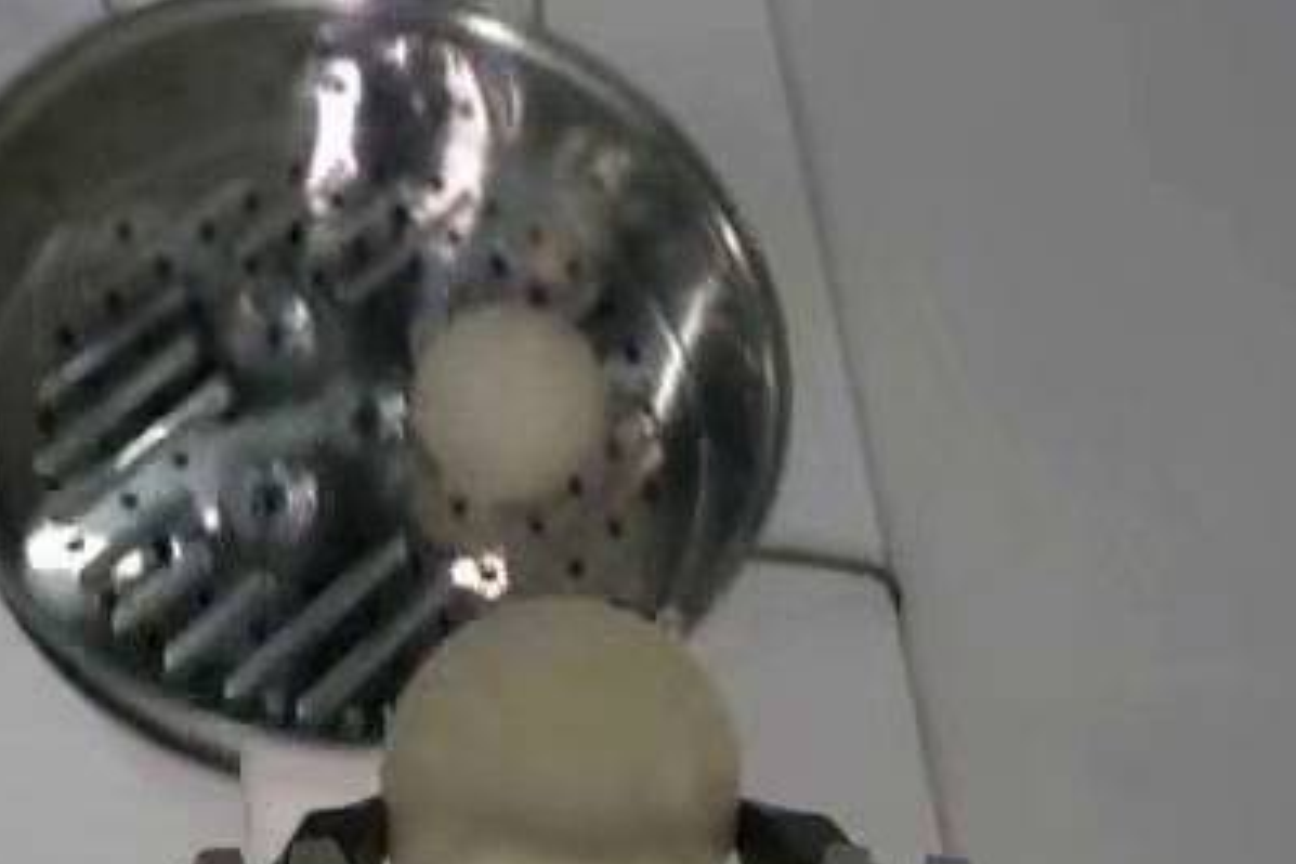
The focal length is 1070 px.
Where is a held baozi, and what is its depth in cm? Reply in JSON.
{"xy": [550, 751], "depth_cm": 22.4}
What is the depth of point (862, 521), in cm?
61.6
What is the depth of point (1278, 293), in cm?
38.0
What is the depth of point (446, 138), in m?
0.455
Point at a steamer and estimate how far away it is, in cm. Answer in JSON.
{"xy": [115, 267], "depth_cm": 42.4}
